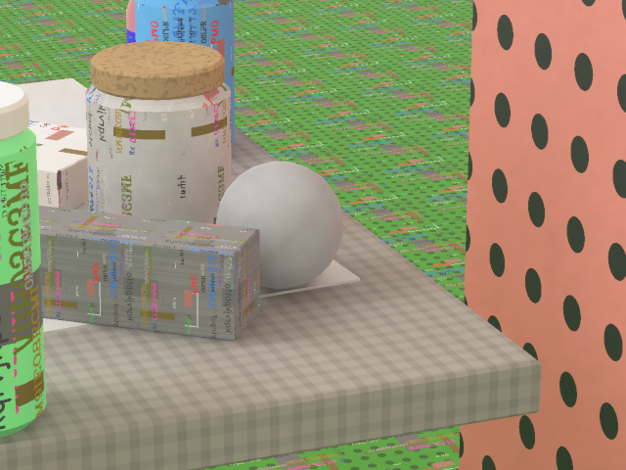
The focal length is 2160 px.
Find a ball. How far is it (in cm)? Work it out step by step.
Location: (286, 220)
Endpoints: (248, 170), (321, 272)
Size in pixels = √((321 − 248)² + (272 − 170)²) = 125 px
Physical size ≈ 6.5 cm
Depth = focal length × physical size ÷ size in pixels = 2160 × 6.5 ÷ 125 = 112.3 cm
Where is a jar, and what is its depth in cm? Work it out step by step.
Location: (158, 131)
Endpoints: (87, 134), (229, 131)
Size in pixels = √((229 − 87)² + (134 − 131)²) = 142 px
Physical size ≈ 7.9 cm
Depth = focal length × physical size ÷ size in pixels = 2160 × 7.9 ÷ 142 = 120.2 cm
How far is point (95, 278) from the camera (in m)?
1.080
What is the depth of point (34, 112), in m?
1.449
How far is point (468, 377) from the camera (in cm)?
103.9
